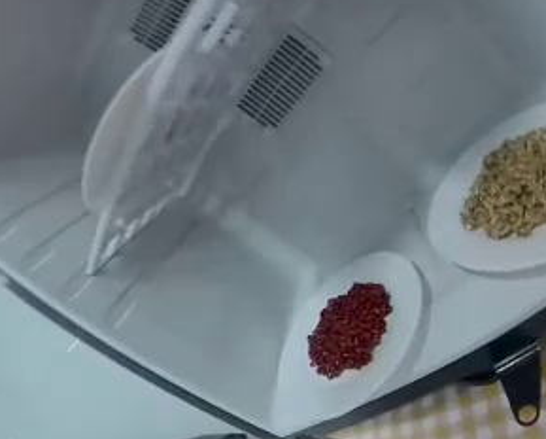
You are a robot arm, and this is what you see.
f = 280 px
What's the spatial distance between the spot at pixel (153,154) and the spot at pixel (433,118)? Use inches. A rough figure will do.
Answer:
My estimate is 10 in.
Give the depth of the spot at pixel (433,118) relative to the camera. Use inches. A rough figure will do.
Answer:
Roughly 11 in.
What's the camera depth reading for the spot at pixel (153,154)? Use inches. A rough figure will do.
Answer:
8 in.
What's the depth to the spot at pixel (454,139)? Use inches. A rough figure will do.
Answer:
Maybe 11 in.
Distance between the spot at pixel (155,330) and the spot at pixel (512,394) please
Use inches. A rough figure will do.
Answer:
Estimated: 10 in.
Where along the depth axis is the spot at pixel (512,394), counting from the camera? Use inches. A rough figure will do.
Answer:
About 5 in.
